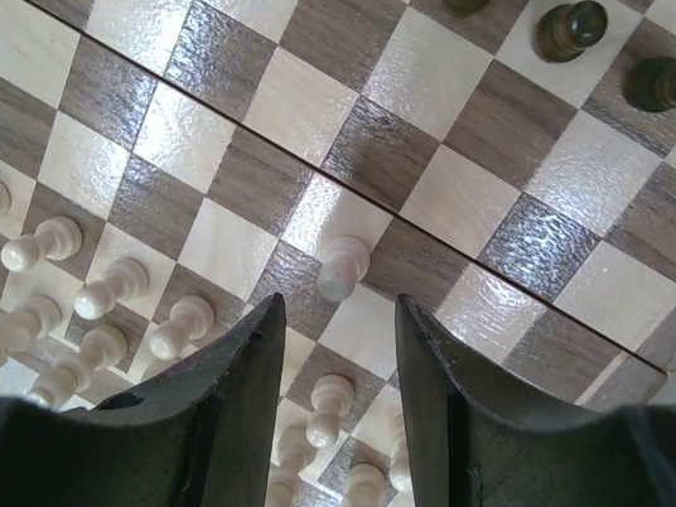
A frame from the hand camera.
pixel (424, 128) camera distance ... 157 mm
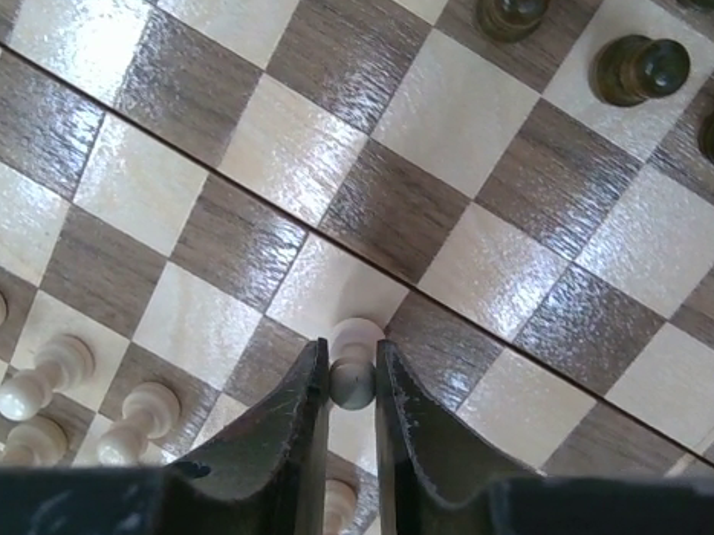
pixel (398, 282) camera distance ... 161 mm
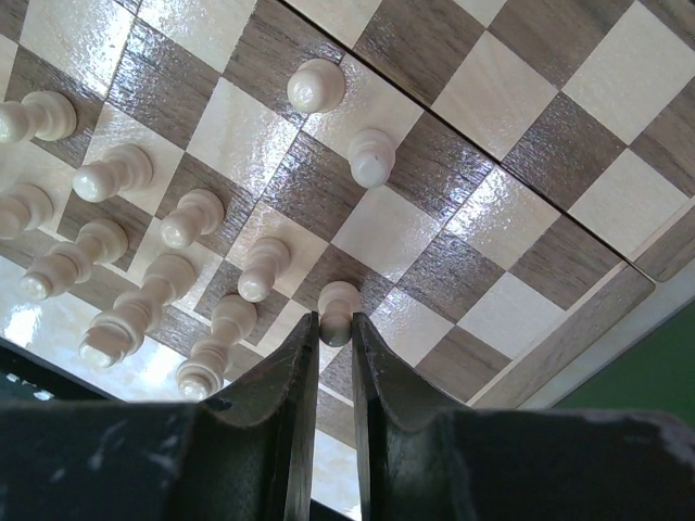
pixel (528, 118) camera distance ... 138 mm
